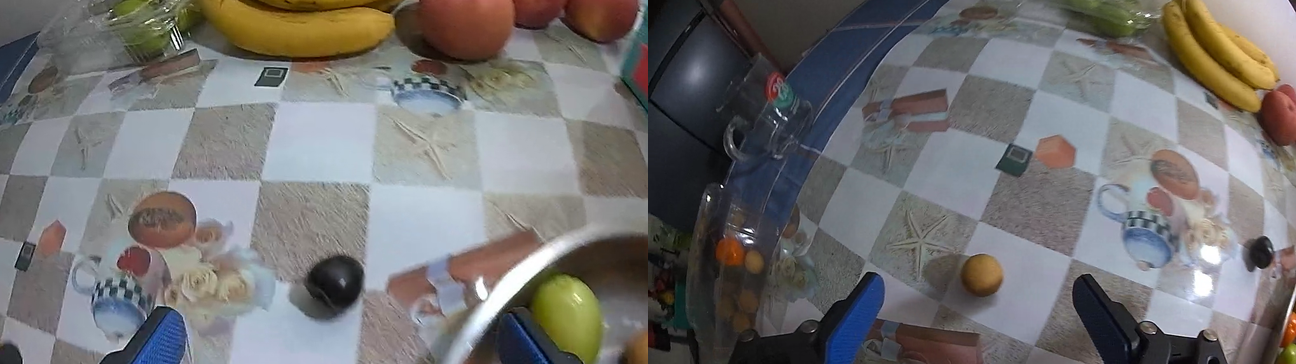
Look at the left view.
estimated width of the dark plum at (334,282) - 2.7 cm
